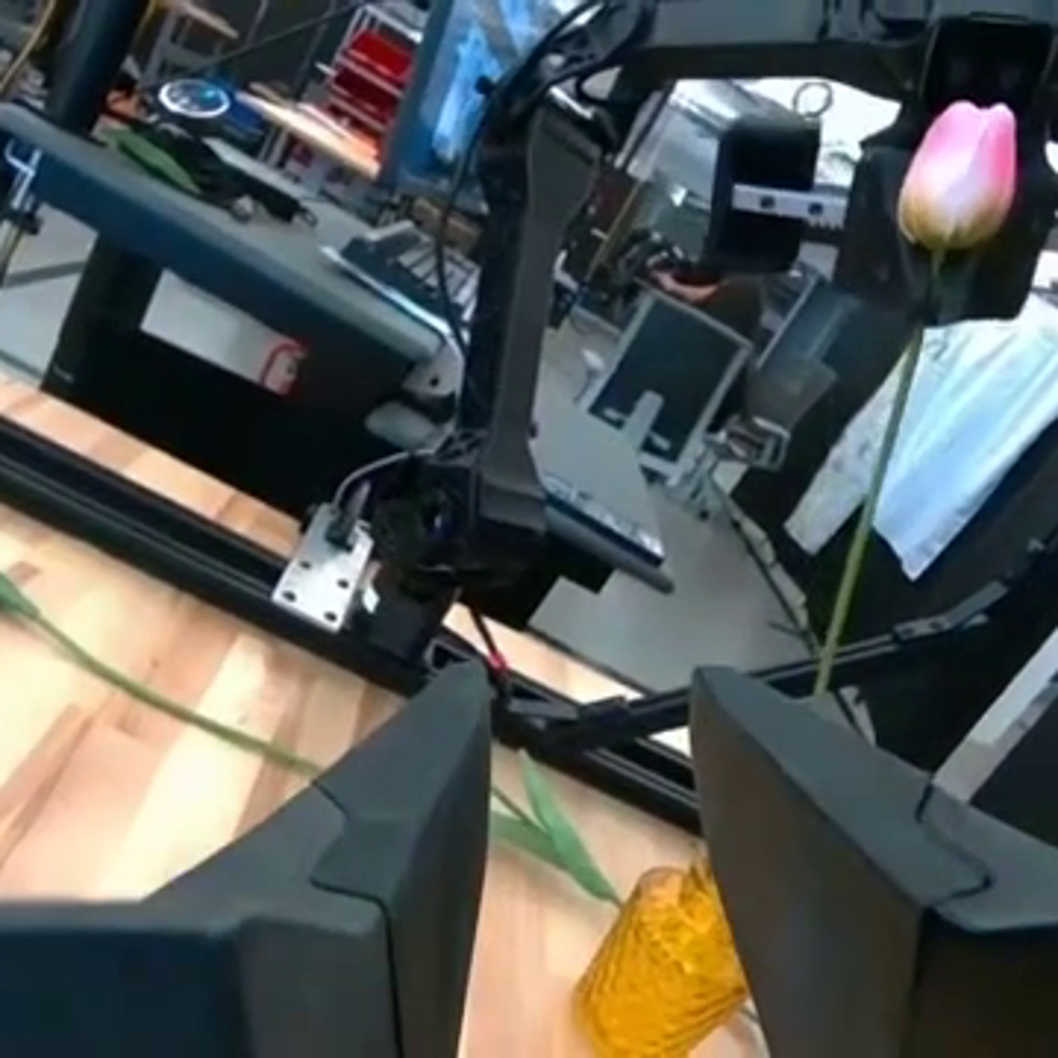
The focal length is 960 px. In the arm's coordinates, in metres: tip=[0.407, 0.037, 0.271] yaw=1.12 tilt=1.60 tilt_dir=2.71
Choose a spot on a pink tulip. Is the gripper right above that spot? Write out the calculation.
Pink tulip: at (959, 177)
Spot straight below the gripper: below the image
Offset right in the image ≈ 0.089 m
Offset up in the image ≈ 0.239 m
Image right, in the arm's axes = (cos(yaw), sin(yaw)) = (cos(1.12), sin(1.12)) = (0.436, 0.900)
Image up, in the arm's axes = (-sin(yaw), cos(yaw)) = (-0.900, 0.436)
Move = offset right · image right + offset up · image up = 0.089 · (0.436, 0.900) + 0.239 · (-0.900, 0.436) = (-0.176, 0.184) m
Goal = tip + move = (0.407, 0.037) + (-0.176, 0.184) = (0.231, 0.221) m
Distance to move = √((-0.176)² + 0.184²) = 0.255 m
Lined up (within 0.02 m)? 0.255 ≥ 0.02, so no
